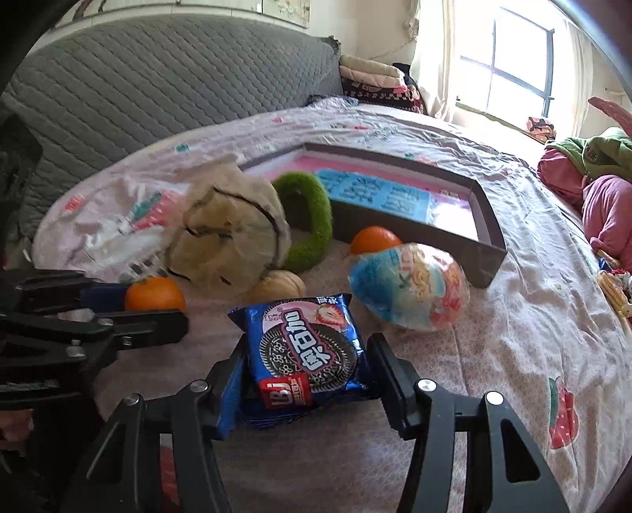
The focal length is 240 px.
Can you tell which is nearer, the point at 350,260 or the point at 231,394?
the point at 231,394

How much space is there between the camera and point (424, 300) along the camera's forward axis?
0.12 metres

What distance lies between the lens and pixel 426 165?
32.3 cm

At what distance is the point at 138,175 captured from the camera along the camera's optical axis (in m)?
0.32

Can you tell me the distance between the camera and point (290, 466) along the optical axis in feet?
0.28

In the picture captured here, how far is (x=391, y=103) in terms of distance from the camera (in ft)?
4.87

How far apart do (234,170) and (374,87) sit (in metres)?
1.99

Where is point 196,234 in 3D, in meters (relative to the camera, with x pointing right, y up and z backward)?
(-0.084, 0.030, -0.157)

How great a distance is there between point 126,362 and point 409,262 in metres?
0.19

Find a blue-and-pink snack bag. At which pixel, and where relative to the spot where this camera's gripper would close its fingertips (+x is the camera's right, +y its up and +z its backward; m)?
(411, 286), offset (0.049, 0.031, 0.013)

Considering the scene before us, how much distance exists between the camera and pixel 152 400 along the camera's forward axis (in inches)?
2.62

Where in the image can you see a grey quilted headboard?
(158, 79)

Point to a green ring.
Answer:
(315, 221)

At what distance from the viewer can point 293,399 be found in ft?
0.28

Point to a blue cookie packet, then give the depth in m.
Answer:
(306, 355), 0.096 m

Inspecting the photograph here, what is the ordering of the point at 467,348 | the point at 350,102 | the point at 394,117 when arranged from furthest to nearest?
the point at 350,102 → the point at 394,117 → the point at 467,348

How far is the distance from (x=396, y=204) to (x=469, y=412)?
0.782 ft

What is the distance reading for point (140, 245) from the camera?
200mm

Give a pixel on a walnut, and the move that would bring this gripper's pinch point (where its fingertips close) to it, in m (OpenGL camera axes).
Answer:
[279,286], offset (-0.022, 0.030, -0.019)

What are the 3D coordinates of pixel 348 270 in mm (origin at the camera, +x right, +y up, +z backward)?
(26, 4, -180)

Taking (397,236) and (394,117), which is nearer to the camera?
(397,236)

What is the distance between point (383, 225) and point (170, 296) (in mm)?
156
